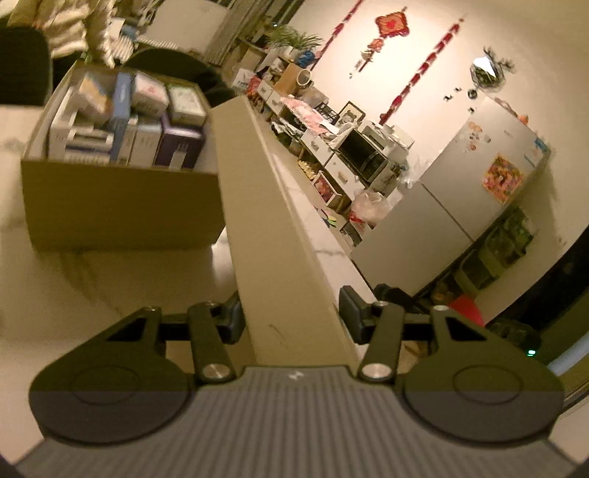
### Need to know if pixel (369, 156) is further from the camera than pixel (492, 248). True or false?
true

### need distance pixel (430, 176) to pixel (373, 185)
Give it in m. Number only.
0.65

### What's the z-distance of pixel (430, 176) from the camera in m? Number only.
1.44

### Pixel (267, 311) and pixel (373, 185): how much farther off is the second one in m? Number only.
1.95

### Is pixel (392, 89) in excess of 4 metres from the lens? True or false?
false

